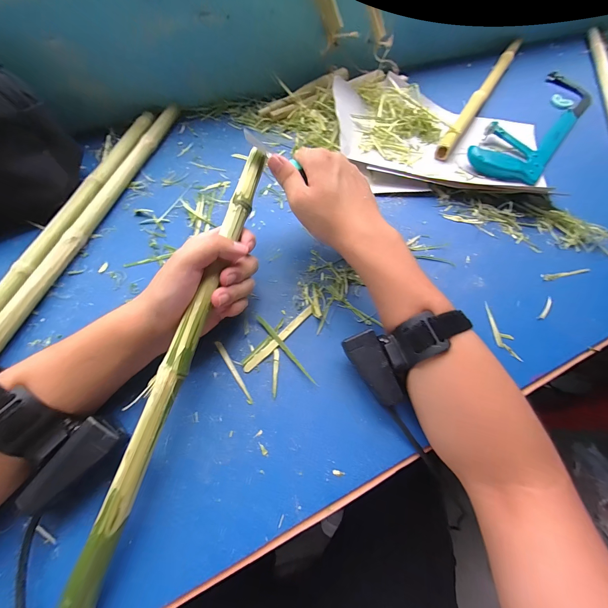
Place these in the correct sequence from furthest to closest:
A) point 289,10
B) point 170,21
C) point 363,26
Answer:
point 363,26
point 289,10
point 170,21

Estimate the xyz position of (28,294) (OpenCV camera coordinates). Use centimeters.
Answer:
(-28.4, -1.0, 29.4)

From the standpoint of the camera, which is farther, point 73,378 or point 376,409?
point 376,409

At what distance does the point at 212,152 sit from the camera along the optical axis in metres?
0.441

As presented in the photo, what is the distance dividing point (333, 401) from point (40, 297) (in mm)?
330

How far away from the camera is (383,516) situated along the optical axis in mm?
403

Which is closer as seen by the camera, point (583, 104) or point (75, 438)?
point (75, 438)

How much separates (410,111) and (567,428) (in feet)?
3.986

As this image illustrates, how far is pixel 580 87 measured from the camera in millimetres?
570

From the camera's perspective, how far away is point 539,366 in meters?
0.305

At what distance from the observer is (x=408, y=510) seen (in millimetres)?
401

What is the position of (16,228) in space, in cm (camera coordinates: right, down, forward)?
(-35.7, -9.4, 35.5)

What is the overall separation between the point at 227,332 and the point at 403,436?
201mm

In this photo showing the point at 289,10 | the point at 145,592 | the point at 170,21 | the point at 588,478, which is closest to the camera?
the point at 145,592

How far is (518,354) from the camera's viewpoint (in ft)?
1.025

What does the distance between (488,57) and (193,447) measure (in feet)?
2.872

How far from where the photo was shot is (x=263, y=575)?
1.576 feet

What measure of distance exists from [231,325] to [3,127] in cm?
31.8

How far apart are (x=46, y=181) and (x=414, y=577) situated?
68.5 cm

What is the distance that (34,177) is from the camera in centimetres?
34.0

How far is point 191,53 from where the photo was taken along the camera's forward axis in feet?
1.405

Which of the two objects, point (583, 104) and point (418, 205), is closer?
point (418, 205)

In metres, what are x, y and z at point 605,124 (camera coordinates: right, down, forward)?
(0.542, -0.322, 0.512)
